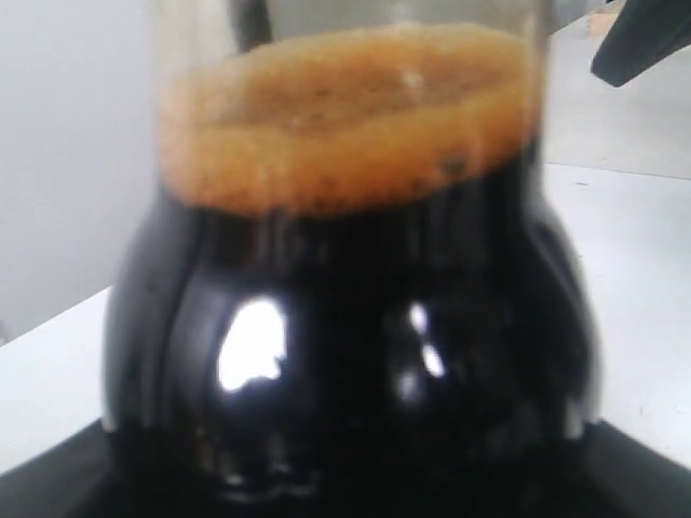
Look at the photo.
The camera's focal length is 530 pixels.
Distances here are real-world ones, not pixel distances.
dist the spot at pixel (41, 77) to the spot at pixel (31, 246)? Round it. 18cm.
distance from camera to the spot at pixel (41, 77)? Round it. 55cm.
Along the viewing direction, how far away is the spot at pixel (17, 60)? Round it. 54cm.
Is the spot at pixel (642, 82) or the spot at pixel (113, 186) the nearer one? The spot at pixel (113, 186).
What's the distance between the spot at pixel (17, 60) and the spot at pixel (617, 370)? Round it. 61cm.
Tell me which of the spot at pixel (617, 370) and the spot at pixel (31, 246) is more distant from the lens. The spot at pixel (31, 246).
